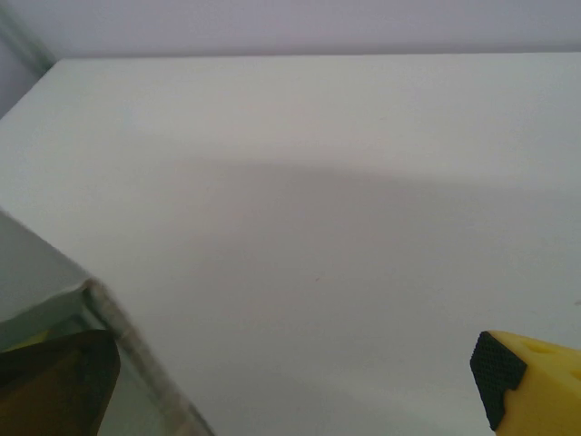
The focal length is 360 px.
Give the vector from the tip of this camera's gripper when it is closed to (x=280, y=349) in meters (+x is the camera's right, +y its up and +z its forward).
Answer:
(-0.010, -0.061, 0.167)

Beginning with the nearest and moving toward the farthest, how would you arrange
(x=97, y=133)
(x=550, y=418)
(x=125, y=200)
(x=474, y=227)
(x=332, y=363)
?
1. (x=550, y=418)
2. (x=332, y=363)
3. (x=474, y=227)
4. (x=125, y=200)
5. (x=97, y=133)

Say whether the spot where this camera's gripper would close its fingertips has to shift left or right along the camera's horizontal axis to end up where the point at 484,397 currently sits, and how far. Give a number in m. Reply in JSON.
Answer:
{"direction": "right", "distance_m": 0.048}

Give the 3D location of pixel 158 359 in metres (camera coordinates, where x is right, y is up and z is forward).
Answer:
(-0.106, -0.112, 0.279)

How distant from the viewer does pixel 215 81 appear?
18.53 inches

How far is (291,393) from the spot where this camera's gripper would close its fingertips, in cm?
17.2

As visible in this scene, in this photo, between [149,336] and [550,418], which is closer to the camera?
[550,418]

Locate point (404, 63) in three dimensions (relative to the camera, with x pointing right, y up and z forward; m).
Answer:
(0.126, 0.174, 0.398)

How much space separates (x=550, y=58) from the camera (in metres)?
0.350

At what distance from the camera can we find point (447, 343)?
0.774ft

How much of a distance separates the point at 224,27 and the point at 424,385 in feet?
1.526

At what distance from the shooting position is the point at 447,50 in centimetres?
40.3

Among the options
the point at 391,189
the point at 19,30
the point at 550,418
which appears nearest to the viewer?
the point at 550,418

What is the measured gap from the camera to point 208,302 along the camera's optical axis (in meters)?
0.295

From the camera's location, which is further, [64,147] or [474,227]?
[64,147]

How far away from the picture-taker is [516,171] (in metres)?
0.292

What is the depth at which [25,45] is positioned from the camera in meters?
0.593

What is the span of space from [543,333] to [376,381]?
4.38 inches

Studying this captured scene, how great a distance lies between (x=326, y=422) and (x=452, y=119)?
28.5 centimetres

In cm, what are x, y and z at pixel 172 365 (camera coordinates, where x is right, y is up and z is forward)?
(-9.4, -11.5, 27.4)

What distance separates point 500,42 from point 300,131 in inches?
9.30

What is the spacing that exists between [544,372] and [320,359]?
19.7 centimetres

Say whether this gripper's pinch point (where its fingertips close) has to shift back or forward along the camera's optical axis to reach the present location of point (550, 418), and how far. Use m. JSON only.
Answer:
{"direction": "back", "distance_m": 0.026}

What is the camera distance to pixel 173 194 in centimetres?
37.4

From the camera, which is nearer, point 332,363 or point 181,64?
point 332,363

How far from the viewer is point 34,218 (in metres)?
0.409

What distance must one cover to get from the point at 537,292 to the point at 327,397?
0.159 metres
